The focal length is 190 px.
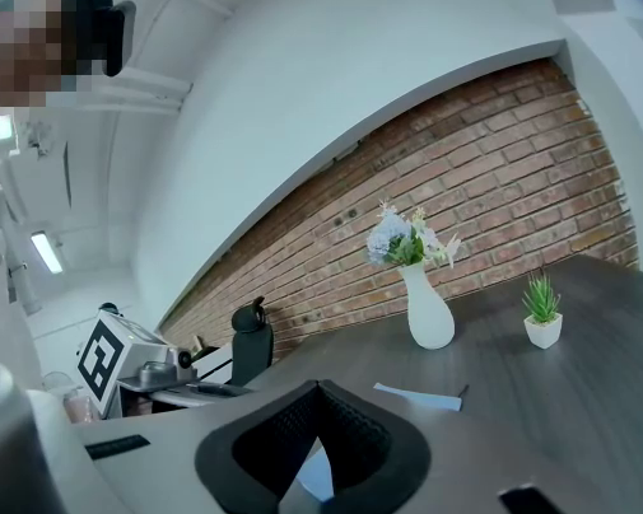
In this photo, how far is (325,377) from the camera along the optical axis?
45.9cm

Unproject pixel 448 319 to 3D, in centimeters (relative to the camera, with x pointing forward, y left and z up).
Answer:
(36.6, -28.5, -13.2)

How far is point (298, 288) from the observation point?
38.65 inches

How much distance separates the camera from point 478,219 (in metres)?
0.555

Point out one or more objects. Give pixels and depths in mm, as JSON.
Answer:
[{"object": "thin blue slab", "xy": [422, 396], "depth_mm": 245}]

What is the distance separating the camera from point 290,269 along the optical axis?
0.994 metres

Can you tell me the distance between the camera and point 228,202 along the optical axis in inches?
38.66

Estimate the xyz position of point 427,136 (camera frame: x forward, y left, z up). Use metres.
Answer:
(0.608, -0.376, 0.447)

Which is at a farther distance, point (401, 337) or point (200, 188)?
point (200, 188)

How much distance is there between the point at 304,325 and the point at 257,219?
0.619 meters

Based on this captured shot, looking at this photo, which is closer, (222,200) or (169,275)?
(222,200)

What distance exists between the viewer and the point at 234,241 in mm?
1109

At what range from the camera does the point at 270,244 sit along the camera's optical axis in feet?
3.435

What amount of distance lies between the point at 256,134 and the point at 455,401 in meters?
1.122

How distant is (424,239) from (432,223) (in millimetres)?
356

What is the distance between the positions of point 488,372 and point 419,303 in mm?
199

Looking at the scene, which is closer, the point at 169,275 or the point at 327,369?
the point at 327,369

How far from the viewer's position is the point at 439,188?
612 millimetres
